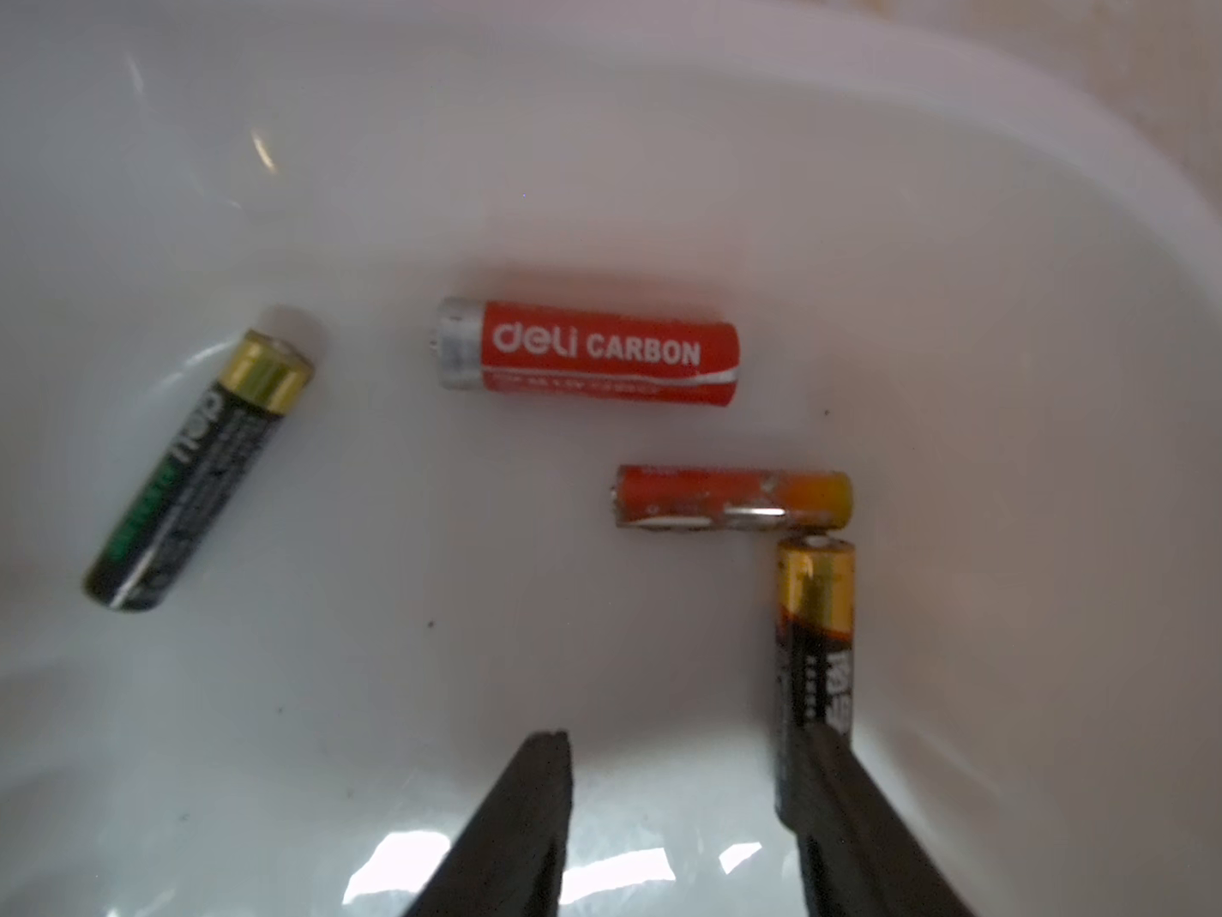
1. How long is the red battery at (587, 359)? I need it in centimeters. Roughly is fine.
Best guess, 5 cm.
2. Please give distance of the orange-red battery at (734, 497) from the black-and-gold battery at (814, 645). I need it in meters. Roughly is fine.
It's about 0.03 m.
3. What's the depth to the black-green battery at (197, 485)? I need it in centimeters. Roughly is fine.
I'd say 9 cm.
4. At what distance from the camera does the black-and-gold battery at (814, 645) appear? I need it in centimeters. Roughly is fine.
10 cm from the camera.
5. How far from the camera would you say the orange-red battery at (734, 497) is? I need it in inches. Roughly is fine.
About 4 in from the camera.
